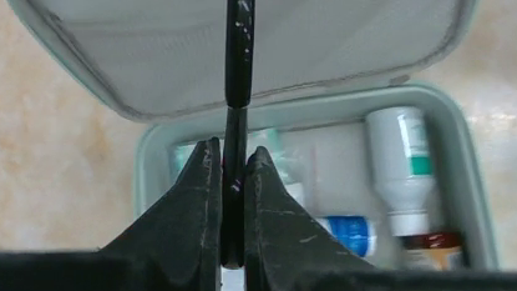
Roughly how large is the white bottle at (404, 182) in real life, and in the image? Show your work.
True size ≈ 9.8 cm
Edge pixels: (392, 107), (413, 233)
Size in pixels = √((413 - 392)² + (233 - 107)²) = 128 px
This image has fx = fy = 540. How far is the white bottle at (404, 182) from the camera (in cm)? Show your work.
Distance = focal length × true size / size in pixels = 540 × 9.8 / 128 = 41.3 cm
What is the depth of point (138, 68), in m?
0.344
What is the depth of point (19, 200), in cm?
52.2
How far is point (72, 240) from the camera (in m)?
0.502
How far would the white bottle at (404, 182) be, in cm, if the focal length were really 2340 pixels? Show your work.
Distance = focal length × true size / size in pixels = 2340 × 9.8 / 128 = 179.2 cm
